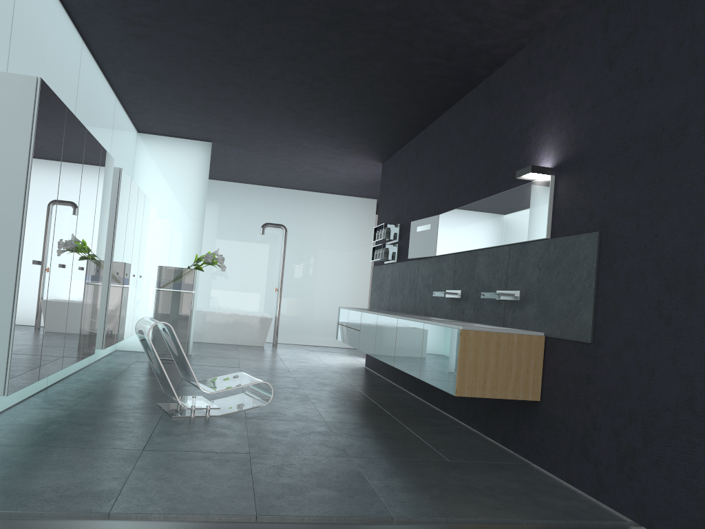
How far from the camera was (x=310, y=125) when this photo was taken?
922cm

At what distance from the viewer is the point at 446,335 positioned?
16.9 feet

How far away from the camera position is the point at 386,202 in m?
10.8

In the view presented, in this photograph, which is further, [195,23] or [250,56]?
[250,56]

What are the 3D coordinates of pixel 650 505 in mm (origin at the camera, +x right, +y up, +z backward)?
(1775, -1352, -3631)

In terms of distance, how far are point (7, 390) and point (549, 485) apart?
3.86 meters

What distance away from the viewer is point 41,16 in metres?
5.31

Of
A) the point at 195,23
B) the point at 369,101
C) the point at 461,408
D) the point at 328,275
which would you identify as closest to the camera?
the point at 195,23

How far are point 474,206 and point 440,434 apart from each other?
2.48 meters

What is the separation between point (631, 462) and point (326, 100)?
5.84 metres

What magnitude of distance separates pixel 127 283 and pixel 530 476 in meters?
6.18

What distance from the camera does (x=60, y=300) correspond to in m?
5.27

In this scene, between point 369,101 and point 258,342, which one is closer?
point 369,101

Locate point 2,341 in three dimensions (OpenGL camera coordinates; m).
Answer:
(-2.39, -0.43, -4.17)

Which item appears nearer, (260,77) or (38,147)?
(38,147)

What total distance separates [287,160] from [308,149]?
3.57ft

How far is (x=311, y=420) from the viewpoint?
19.7 ft

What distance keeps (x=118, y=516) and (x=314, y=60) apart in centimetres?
509

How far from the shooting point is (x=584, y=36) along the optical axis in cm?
485

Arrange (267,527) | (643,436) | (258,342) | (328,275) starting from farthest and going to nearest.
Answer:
(328,275), (258,342), (643,436), (267,527)

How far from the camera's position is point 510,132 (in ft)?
19.8

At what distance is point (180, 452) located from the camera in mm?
4446

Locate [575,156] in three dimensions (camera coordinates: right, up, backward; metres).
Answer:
(1.76, 0.96, -4.81)
